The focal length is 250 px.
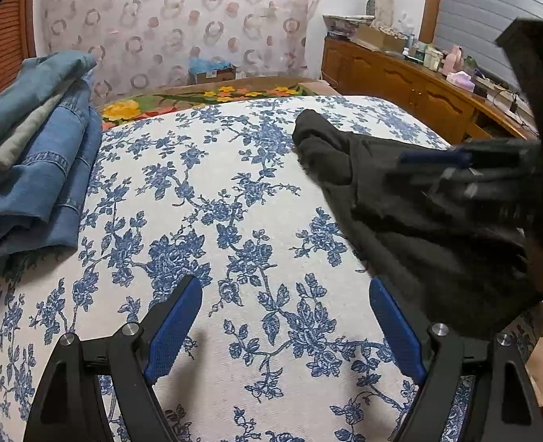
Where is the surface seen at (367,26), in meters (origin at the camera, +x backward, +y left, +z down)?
(-1.291, -0.682, -1.411)

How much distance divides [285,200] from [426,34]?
198.7 centimetres

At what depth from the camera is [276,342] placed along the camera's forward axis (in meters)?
0.130

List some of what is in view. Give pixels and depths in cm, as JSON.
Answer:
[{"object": "blue floral sheet", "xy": [226, 226], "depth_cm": 18.7}, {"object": "wooden dresser", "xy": [411, 85], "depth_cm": 113.7}]

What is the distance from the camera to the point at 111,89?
4.851 ft

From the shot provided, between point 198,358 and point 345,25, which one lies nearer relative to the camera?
point 198,358

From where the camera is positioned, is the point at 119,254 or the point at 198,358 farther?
the point at 119,254

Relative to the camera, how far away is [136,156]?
247 mm

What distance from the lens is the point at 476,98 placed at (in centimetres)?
85.3

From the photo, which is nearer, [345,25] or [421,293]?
[421,293]

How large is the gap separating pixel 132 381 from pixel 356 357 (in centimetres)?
12.0

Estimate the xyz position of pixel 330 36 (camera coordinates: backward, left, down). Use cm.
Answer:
(-163.8, -48.5, -156.2)

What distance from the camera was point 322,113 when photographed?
1.090 ft

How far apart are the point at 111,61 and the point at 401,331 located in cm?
219.7

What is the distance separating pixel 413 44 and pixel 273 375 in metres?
2.045

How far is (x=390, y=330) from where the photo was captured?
3.22 inches

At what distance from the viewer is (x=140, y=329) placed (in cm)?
7.1

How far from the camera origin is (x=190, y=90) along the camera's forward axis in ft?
3.664
